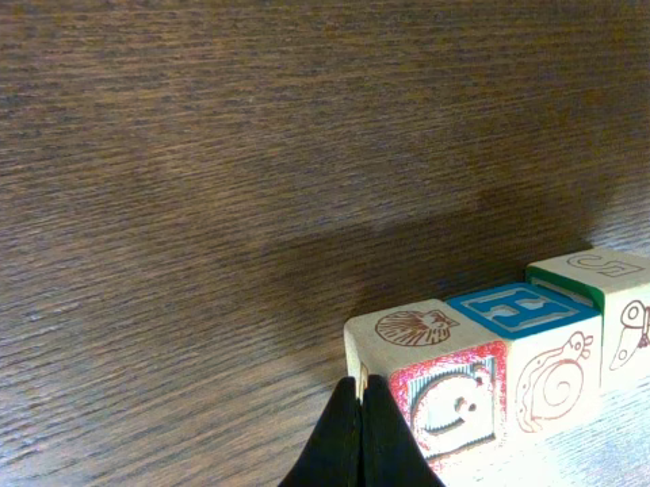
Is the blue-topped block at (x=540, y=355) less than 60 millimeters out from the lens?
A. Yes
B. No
B. No
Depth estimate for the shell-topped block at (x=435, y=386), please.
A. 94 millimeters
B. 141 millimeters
A. 94 millimeters
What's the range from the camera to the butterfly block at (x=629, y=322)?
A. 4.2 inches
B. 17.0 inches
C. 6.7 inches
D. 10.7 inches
A. 4.2 inches
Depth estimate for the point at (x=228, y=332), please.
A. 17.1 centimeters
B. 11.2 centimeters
B. 11.2 centimeters
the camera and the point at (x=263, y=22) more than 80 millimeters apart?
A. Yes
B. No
A. Yes
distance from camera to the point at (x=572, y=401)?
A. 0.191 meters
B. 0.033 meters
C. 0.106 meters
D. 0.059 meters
C. 0.106 meters
